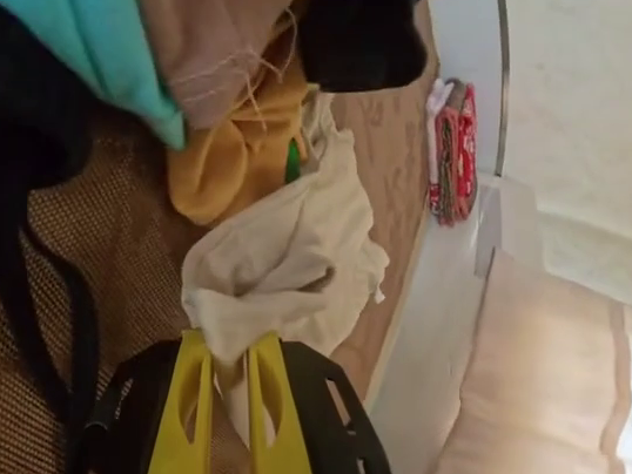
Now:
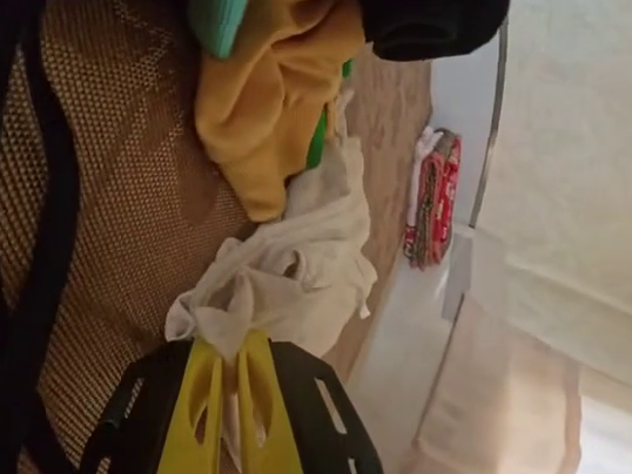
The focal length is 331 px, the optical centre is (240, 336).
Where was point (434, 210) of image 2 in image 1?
[454, 166]
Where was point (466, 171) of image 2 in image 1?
[484, 118]
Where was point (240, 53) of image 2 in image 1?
[193, 138]
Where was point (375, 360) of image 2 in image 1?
[412, 324]
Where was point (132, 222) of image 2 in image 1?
[139, 296]
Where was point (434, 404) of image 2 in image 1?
[473, 363]
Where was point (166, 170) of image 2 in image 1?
[158, 247]
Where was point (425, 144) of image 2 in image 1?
[437, 99]
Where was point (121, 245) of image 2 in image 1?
[135, 315]
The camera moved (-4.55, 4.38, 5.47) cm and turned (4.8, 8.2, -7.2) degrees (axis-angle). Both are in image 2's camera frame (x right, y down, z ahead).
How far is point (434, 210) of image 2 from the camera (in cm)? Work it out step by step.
Same point in image 1: (454, 166)
Lens distortion: too large to triangulate
Depth by eye ≈ 143.8 cm
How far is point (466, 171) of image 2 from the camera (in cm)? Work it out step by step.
Same point in image 1: (484, 118)
Lens distortion: too large to triangulate
Depth by eye ≈ 171.6 cm
